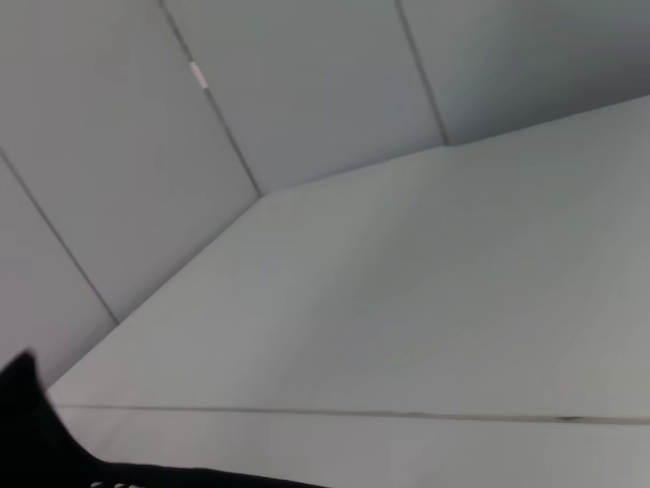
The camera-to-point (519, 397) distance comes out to 425 mm.
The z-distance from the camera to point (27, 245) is 855 mm.
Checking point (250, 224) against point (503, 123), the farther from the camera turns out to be point (250, 224).
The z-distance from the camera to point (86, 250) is 921 mm.
